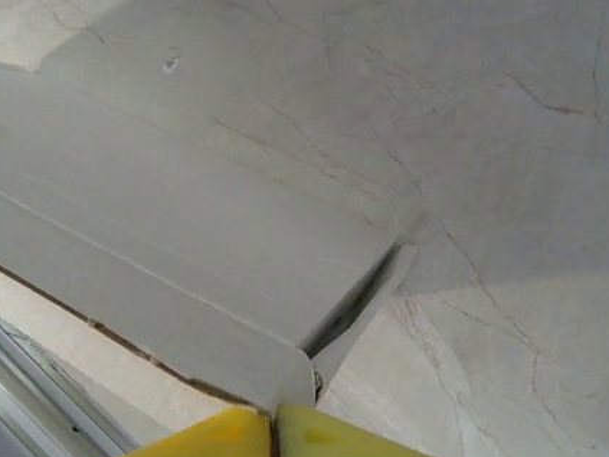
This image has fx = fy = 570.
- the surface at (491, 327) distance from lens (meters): 0.222
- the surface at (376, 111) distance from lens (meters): 0.225
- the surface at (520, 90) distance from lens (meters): 0.209
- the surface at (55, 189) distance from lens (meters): 0.133
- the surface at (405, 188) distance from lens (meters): 0.225
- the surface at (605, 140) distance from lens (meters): 0.203
